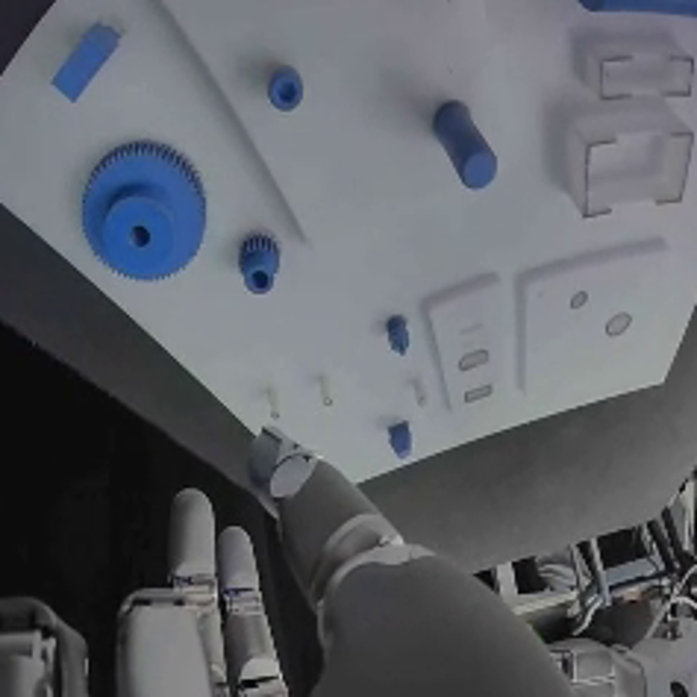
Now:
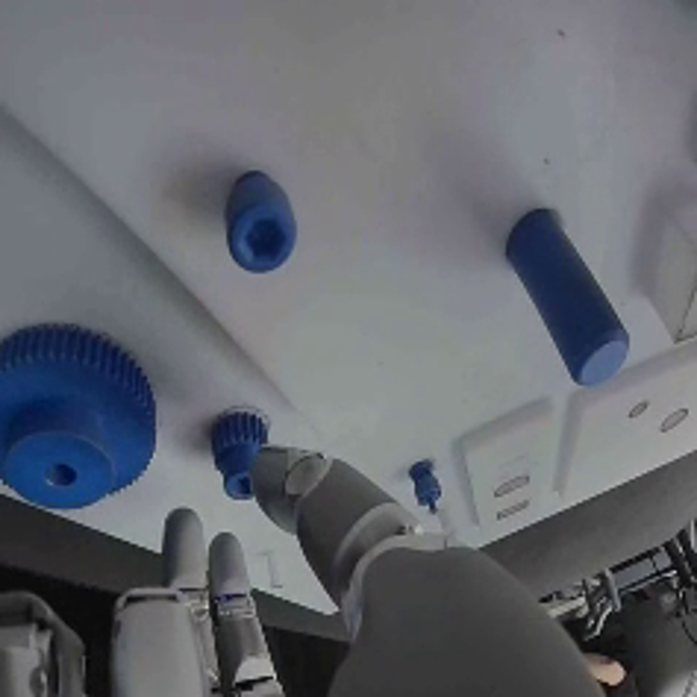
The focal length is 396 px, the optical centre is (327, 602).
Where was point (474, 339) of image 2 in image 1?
[421, 194]
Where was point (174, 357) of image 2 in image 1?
[224, 181]
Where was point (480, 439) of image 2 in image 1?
[441, 300]
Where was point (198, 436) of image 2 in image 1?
[230, 250]
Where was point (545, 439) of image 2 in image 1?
[498, 315]
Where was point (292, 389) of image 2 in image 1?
[297, 211]
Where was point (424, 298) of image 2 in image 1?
[382, 156]
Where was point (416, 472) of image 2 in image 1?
[391, 324]
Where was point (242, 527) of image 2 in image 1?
[252, 353]
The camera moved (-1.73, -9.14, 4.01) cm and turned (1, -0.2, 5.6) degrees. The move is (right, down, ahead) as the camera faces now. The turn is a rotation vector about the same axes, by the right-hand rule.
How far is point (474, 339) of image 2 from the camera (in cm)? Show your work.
Same point in image 1: (421, 194)
Lens distortion: too large to triangulate
Depth by eye ~ 11.2 cm
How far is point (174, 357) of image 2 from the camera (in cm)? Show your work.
Same point in image 1: (224, 181)
Lens distortion: too large to triangulate
Depth by eye ~ 10.5 cm
